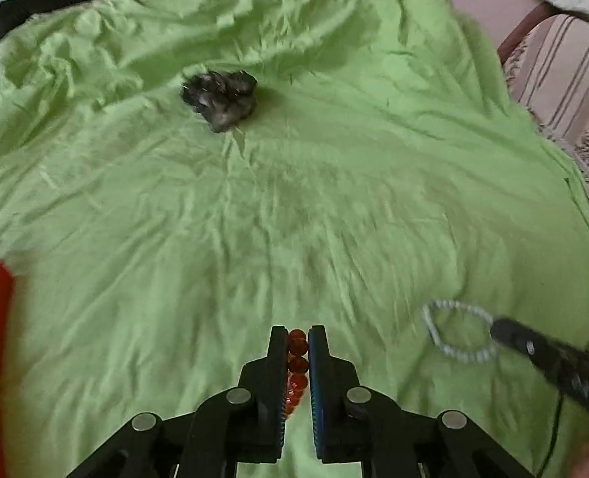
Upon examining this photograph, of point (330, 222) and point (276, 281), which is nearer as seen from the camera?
point (276, 281)

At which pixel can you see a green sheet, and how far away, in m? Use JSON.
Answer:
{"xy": [301, 202], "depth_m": 0.287}

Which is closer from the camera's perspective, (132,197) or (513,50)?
(132,197)

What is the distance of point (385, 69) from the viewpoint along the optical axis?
0.400 meters

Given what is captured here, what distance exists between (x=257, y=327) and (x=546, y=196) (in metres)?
0.406

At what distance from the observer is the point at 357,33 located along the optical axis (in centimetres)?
40.6

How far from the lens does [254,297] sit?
0.736ft

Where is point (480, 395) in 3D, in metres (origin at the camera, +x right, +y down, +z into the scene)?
(0.142, 0.118, 0.180)

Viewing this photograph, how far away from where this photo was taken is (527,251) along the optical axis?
266mm

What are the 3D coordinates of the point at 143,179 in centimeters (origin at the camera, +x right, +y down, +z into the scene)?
(-15.6, -6.3, 28.7)

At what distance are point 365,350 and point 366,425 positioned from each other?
0.143 metres

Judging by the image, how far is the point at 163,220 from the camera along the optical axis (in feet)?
0.843

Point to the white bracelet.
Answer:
[459,329]

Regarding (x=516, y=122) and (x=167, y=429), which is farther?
(x=516, y=122)

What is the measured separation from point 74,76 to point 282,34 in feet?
1.100

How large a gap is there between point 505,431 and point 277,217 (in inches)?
10.53

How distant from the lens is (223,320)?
210mm

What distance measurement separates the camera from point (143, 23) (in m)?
0.344

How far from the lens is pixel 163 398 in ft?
0.556

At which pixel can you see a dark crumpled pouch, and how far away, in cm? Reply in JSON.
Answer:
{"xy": [222, 97], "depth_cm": 33.0}
